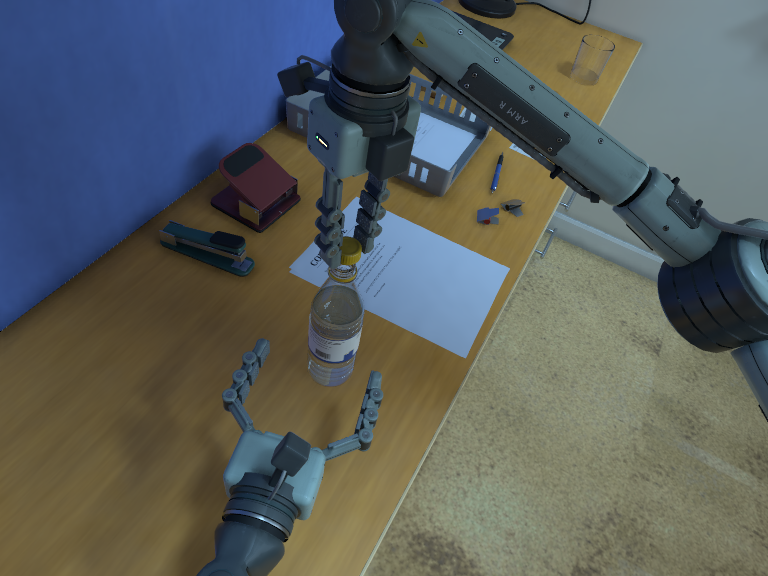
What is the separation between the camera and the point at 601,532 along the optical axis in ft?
4.71

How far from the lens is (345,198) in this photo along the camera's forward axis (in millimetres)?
991

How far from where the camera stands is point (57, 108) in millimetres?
652

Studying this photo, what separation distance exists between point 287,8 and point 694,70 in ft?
4.04

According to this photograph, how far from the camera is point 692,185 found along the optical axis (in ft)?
5.91

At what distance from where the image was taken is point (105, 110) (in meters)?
0.71

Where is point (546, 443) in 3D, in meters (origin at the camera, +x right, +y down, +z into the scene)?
(0.457, 0.438, 1.578)

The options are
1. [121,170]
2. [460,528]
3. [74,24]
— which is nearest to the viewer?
[74,24]

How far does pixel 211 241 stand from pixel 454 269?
1.251ft

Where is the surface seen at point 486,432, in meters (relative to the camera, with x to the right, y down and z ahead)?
(0.288, 0.406, 1.574)

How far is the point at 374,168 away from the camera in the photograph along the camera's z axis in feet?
1.51

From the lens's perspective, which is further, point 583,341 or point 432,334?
point 583,341

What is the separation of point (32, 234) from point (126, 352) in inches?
7.32

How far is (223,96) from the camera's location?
91.5 centimetres

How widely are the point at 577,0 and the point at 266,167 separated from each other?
121.1 centimetres

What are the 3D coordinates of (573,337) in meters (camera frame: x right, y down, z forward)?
(0.623, 0.163, 1.845)

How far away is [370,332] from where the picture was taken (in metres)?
0.81

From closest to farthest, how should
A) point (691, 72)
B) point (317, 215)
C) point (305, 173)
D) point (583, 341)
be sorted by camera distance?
point (317, 215)
point (305, 173)
point (691, 72)
point (583, 341)

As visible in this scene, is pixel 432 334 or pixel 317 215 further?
pixel 317 215

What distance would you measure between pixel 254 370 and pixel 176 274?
312 millimetres

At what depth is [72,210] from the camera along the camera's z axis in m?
0.74

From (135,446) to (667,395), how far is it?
5.280ft

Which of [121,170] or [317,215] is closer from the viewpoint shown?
[121,170]
